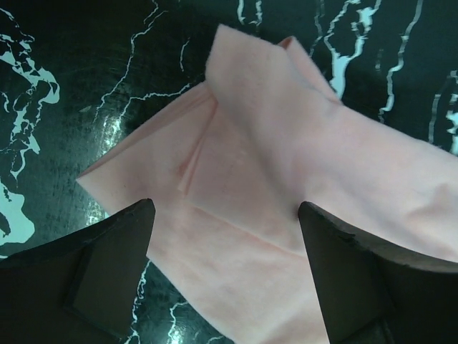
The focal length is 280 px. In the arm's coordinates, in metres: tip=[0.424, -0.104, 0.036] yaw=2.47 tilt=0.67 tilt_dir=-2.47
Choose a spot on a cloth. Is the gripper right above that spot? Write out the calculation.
Cloth: pixel (261, 140)
Going straight down, the gripper lands at: (222, 201)
Offset right in the picture ≈ 0.021 m
Offset up in the picture ≈ 0.037 m
Picture right, in the arm's axes = (cos(yaw), sin(yaw)) = (cos(2.47), sin(2.47)) = (-0.783, 0.622)
Picture up, in the arm's axes = (-sin(yaw), cos(yaw)) = (-0.622, -0.783)
Move = offset right · picture right + offset up · picture up = 0.021 · (-0.783, 0.622) + 0.037 · (-0.622, -0.783) = (-0.039, -0.016) m
Target = tip + move = (0.424, -0.104) + (-0.039, -0.016) = (0.385, -0.120) m
Distance to move = √((-0.039)² + (-0.016)²) = 0.042 m
Lined up (within 0.02 m)? 0.042 ≥ 0.02, so no
